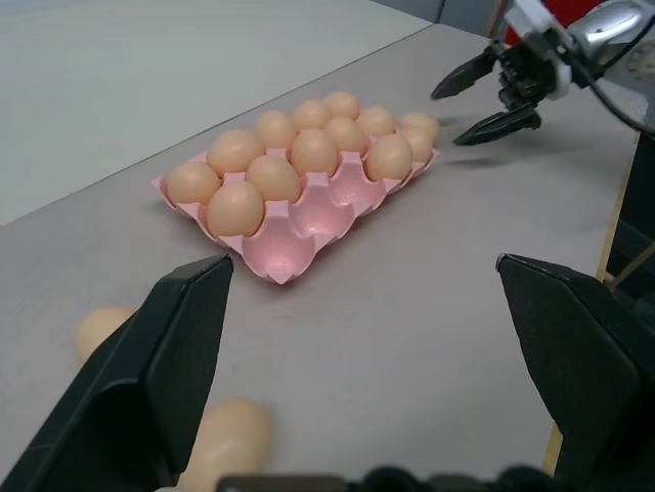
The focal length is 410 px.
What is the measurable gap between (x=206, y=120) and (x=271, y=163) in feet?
0.45

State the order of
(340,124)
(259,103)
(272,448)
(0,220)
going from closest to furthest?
1. (272,448)
2. (0,220)
3. (340,124)
4. (259,103)

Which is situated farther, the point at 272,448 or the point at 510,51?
the point at 510,51

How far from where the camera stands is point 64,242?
26.2 cm

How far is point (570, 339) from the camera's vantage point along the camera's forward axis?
0.07 meters

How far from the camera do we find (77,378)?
61mm

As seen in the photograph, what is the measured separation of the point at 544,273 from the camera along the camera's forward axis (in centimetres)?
8.3

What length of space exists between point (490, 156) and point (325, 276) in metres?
0.24

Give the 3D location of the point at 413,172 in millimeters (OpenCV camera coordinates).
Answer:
(74, -64, 345)

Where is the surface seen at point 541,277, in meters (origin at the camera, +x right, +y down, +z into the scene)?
(0.045, 0.006, 0.084)

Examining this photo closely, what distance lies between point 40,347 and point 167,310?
0.633 feet

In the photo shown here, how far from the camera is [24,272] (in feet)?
0.79

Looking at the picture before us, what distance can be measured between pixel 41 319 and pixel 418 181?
0.30 meters

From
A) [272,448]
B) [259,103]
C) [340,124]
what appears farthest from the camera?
[259,103]

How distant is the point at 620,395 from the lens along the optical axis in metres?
0.06

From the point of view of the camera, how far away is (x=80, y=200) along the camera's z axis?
290 millimetres

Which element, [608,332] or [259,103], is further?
[259,103]

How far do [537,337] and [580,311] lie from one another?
0.02 metres

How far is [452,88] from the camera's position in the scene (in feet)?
1.36

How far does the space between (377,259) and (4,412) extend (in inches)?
8.89

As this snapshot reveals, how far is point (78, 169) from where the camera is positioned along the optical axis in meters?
0.31

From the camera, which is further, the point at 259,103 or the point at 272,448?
the point at 259,103

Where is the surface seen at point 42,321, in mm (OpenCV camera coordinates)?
(-158, 41, 221)
